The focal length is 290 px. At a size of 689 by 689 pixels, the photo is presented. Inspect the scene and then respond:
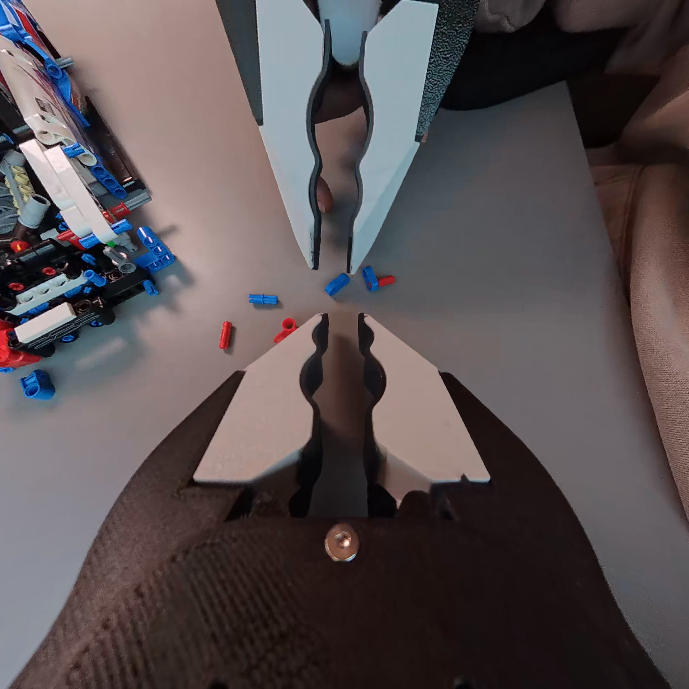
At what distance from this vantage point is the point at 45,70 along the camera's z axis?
18.5 centimetres

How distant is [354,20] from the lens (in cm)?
12.1

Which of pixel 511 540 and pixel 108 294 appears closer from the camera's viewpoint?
pixel 511 540

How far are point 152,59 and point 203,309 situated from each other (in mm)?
235

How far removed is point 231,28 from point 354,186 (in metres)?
0.10

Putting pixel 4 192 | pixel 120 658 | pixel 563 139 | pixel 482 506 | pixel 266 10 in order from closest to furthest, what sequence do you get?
pixel 120 658 → pixel 482 506 → pixel 266 10 → pixel 4 192 → pixel 563 139

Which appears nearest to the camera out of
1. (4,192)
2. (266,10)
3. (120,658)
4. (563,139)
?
(120,658)

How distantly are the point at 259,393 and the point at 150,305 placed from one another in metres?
0.12

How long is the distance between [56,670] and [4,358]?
6.14 inches

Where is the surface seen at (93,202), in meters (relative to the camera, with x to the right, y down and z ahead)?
(-0.126, -0.071, 0.145)

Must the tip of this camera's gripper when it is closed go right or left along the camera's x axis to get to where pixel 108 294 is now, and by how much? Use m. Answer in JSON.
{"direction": "left", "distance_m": 0.129}

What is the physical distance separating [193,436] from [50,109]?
21.0 cm

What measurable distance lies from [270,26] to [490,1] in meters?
0.16

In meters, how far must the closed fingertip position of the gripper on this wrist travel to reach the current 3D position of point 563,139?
0.21

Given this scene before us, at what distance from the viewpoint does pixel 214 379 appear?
0.15 metres

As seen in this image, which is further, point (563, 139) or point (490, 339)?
point (563, 139)

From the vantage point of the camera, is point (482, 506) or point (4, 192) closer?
point (482, 506)

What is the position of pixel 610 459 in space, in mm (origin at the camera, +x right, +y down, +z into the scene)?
(127, 55, 138)

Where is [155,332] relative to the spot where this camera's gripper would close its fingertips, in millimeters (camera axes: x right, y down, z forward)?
(-106, 8, 9)

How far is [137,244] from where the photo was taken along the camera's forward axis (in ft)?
0.59

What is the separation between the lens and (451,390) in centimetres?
8.9

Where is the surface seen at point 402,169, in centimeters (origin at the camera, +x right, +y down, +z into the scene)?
(2.5, -7.7, 12.8)

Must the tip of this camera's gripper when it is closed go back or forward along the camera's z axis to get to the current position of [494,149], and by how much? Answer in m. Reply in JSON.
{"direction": "forward", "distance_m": 0.049}

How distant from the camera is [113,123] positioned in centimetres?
21.3

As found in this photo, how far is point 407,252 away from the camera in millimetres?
177

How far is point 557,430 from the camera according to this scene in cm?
14.3

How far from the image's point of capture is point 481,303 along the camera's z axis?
16.5cm
